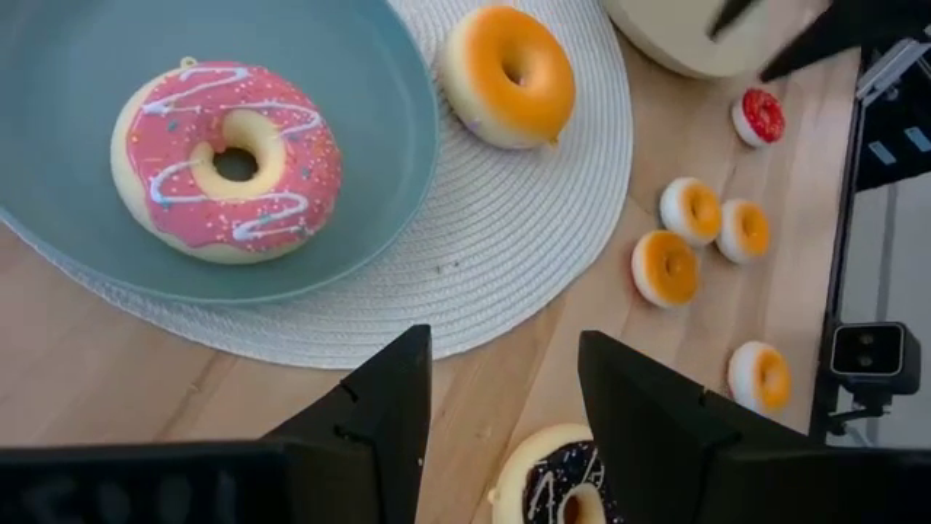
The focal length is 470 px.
[request] Suppose the image were accidentally flipped horizontally. Would the pink-glazed donut near 232,141 then show up to the left or right of the larger orange donut near 505,73?
[reply] right
[request] To move the view from the pink-glazed donut near 232,141 over to the larger orange donut near 505,73, should the frame pan right or left?
[reply] right
